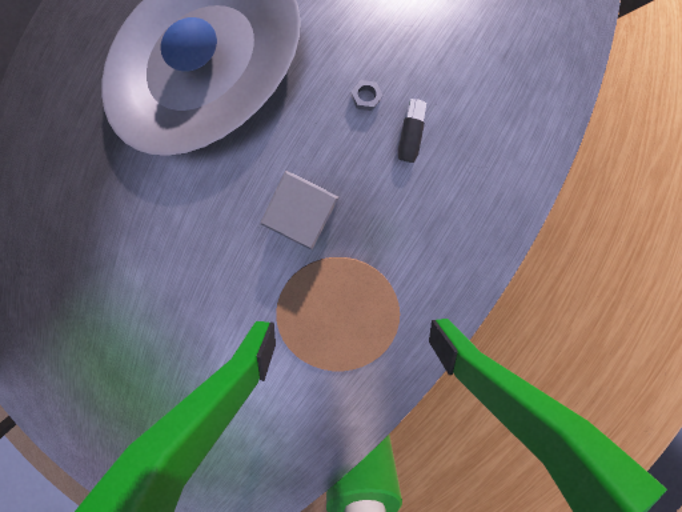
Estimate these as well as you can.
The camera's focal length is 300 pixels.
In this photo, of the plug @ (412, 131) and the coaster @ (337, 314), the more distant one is the coaster.
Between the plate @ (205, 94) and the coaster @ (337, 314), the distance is 19.7 centimeters.
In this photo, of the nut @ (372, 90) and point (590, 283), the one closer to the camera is the nut @ (372, 90).
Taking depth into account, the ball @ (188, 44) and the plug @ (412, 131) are 16.5 centimeters apart.
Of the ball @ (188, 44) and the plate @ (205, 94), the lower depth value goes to the ball.
